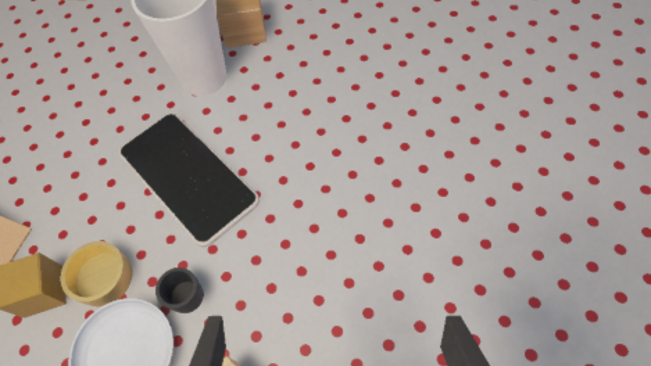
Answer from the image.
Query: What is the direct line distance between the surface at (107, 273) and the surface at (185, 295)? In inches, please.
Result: 2.9
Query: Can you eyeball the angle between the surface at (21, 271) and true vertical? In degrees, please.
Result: 90
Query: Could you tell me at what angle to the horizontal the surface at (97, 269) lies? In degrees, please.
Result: 0
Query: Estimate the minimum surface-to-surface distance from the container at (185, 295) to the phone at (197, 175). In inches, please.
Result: 1.1
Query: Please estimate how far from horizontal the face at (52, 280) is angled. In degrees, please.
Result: 90
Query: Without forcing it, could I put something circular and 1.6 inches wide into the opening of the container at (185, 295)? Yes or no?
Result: No
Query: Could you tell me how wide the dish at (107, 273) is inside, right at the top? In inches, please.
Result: 1.8
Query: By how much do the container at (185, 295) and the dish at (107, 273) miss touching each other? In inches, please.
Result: 1.4
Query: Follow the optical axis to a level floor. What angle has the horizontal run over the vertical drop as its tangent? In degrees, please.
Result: 30
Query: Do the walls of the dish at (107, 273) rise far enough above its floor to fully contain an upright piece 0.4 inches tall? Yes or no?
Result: Yes
